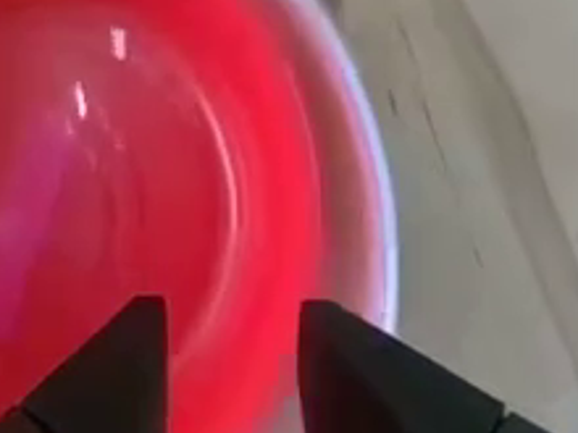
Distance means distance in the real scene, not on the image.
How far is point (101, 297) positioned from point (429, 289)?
3.03 inches

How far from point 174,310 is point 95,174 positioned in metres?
0.033

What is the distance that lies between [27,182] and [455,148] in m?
0.099

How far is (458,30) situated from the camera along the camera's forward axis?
0.206 m

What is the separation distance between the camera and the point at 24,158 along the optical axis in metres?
0.176

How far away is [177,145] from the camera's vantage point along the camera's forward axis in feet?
0.577

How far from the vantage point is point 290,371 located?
14.8 cm

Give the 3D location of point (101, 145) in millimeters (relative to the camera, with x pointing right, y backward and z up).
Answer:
(-40, -177, 15)

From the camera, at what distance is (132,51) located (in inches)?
6.85

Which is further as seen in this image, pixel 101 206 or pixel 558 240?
pixel 558 240

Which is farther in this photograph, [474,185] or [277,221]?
[474,185]

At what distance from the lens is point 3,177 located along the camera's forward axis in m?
0.177

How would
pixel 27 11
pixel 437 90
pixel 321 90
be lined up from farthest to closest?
pixel 437 90 > pixel 27 11 > pixel 321 90

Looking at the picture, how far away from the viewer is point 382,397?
0.259ft

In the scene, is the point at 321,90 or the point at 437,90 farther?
the point at 437,90

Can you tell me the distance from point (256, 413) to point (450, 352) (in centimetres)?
7.0

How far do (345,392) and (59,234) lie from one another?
0.108 meters

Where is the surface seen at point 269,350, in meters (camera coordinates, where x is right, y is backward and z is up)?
(-0.004, -0.156, -0.024)

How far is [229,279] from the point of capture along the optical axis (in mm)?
175

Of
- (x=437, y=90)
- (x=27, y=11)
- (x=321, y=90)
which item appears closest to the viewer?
(x=321, y=90)

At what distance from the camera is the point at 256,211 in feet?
0.554

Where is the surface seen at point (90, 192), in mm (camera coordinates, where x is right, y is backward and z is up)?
(-43, -178, 5)

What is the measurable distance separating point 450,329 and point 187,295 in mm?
65
